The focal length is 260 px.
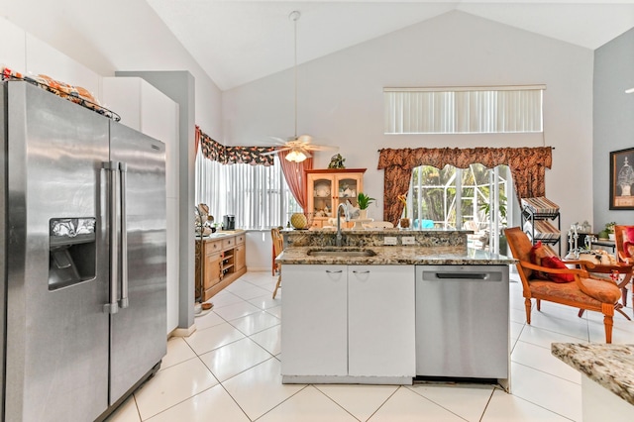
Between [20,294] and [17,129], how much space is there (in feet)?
2.16

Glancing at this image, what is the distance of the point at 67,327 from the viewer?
1216mm

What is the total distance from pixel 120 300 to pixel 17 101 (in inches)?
41.1

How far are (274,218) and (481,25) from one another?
511 cm

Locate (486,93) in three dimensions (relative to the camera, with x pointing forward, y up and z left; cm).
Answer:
(473, 212, -306)

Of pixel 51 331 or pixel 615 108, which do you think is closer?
pixel 51 331

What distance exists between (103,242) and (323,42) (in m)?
4.46

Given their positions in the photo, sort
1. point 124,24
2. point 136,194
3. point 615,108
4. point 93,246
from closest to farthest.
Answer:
point 93,246 → point 136,194 → point 124,24 → point 615,108

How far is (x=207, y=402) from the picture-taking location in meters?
1.64

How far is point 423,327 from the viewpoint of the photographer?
173 centimetres

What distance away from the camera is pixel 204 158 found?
429 cm

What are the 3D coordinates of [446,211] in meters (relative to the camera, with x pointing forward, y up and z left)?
(4.93, -0.01, -2.43)

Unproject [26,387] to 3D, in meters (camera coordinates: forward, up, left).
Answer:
(1.05, -0.71, 1.17)

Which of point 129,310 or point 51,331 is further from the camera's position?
point 129,310

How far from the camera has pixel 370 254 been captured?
2.19 metres

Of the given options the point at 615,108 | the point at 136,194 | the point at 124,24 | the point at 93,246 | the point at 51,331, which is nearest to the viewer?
the point at 51,331

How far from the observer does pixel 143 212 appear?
1700 mm

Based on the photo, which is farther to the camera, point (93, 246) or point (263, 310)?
point (263, 310)

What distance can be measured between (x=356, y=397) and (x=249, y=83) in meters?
5.14

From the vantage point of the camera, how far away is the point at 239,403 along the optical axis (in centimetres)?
163

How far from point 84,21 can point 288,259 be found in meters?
2.43

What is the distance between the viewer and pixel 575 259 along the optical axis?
9.87 ft

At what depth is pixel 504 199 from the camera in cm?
486
